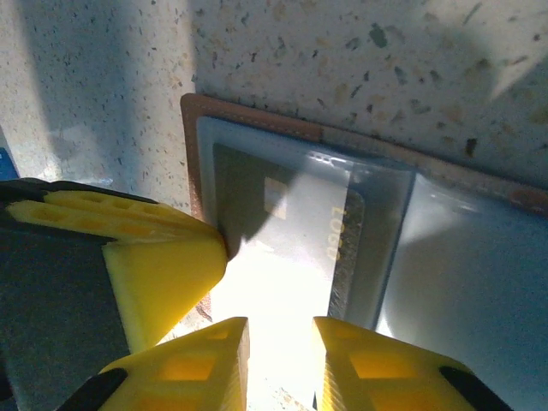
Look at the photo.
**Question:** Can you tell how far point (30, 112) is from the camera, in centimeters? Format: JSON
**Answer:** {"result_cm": 26.8}

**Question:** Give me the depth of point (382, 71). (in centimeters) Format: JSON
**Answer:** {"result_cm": 7.1}

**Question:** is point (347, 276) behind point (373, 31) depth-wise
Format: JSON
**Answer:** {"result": true}

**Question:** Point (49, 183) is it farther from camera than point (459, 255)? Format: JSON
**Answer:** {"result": true}

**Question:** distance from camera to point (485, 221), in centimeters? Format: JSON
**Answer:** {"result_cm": 6.4}

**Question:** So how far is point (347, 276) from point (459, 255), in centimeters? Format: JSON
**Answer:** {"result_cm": 3.0}

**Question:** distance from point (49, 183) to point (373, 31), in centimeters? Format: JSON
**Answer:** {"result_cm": 12.4}

